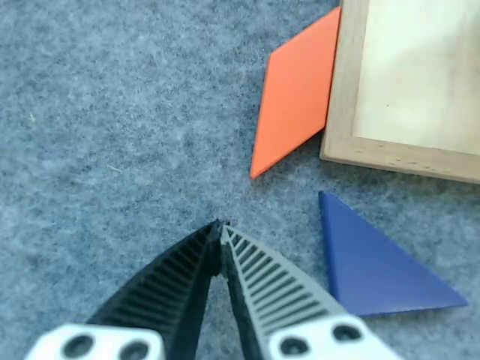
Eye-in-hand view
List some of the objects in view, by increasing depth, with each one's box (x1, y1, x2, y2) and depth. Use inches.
- blue triangle block: [319, 192, 468, 316], 4.7 in
- orange parallelogram block: [250, 7, 340, 178], 4.9 in
- wooden tray: [320, 0, 480, 183], 5.2 in

